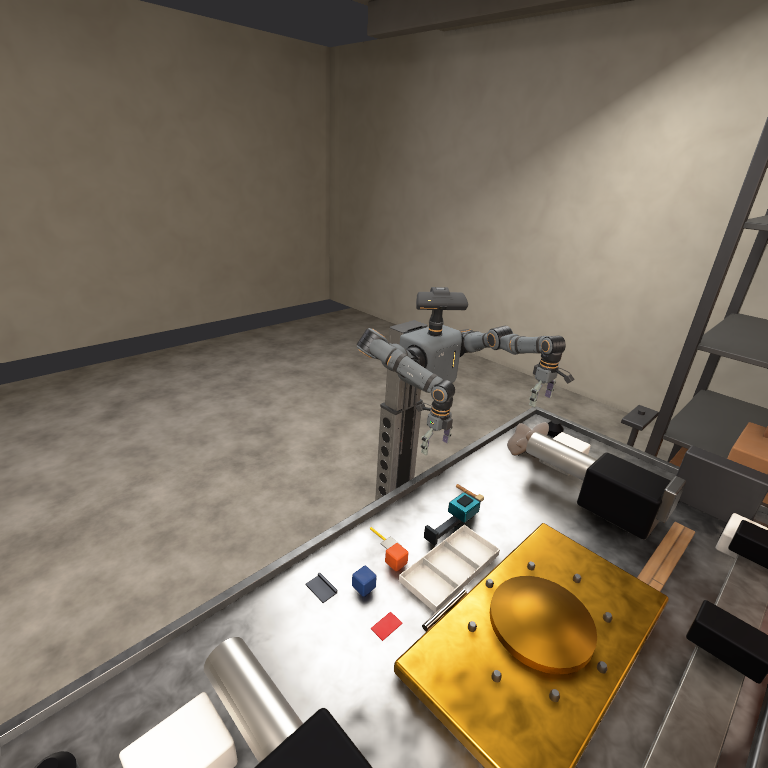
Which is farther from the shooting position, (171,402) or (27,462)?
(171,402)

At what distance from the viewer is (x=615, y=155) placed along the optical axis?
3870mm

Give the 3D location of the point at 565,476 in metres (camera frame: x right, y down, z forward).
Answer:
(0.772, 0.394, 1.962)

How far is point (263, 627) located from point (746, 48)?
4.470 meters

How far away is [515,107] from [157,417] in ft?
14.093

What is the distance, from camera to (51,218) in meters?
4.476

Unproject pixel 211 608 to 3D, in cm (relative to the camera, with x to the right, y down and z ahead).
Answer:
(-47.9, 62.3, 128.0)

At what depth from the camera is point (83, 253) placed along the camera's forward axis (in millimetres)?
4761

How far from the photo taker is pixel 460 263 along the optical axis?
5289 mm

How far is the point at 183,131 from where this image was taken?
5.004 meters

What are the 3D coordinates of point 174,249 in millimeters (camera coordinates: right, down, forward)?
(-2440, -1567, 5371)

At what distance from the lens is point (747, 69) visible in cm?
315.8

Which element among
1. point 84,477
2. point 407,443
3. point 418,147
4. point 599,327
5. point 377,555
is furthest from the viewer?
point 418,147

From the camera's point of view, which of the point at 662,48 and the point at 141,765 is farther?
the point at 662,48

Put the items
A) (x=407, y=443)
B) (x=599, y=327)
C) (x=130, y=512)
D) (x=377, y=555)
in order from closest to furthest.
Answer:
(x=377, y=555), (x=407, y=443), (x=130, y=512), (x=599, y=327)

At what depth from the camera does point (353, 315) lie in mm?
6577

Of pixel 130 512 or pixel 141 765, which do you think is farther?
pixel 130 512

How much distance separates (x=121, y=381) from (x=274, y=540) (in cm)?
267.8

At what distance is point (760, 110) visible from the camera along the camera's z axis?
3167 mm

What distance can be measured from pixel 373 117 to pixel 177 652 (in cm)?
594.2

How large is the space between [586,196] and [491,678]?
413.3cm

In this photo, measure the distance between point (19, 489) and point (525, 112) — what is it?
5061 millimetres

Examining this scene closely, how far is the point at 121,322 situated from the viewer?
5250 millimetres
